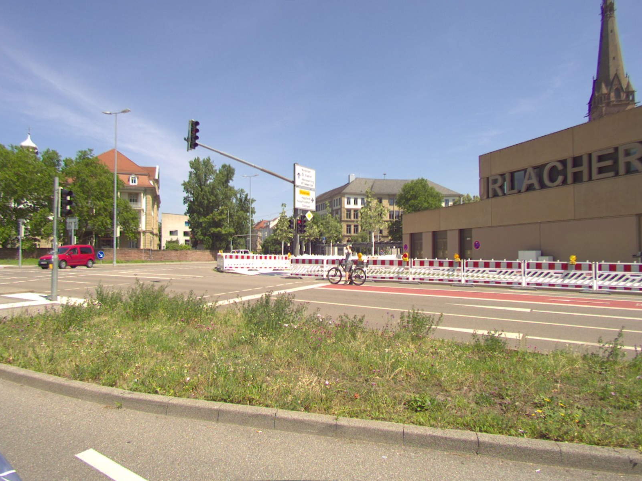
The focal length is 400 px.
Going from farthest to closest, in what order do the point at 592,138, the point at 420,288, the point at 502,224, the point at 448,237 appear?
the point at 448,237, the point at 502,224, the point at 592,138, the point at 420,288

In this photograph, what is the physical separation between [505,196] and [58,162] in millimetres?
70350

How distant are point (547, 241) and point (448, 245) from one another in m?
7.89

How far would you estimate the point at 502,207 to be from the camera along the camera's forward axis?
2546 cm

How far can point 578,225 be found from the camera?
2108 centimetres

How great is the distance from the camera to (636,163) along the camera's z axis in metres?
18.7

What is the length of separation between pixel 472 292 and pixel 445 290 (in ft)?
3.97

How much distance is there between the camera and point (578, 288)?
14.9 metres

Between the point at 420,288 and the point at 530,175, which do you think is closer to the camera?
the point at 420,288

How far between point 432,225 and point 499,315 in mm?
22975

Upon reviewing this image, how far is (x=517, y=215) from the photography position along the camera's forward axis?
24.4 meters

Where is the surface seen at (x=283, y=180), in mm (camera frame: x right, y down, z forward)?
(-2027, -3102, 21373)

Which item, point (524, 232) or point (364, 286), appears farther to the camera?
point (524, 232)

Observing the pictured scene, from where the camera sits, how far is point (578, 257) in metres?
21.0

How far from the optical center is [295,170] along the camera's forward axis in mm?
22126

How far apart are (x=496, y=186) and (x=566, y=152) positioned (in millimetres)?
4802

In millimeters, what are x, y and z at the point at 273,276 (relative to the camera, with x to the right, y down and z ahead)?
(-2843, 2079, 23736)

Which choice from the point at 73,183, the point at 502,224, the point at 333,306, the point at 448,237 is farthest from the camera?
the point at 73,183

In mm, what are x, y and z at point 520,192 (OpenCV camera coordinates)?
(11519, -2727, 24134)

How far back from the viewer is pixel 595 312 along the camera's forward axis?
982 centimetres

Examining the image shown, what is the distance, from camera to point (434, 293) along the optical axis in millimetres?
13424

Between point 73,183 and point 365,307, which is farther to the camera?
point 73,183

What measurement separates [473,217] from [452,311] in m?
19.5
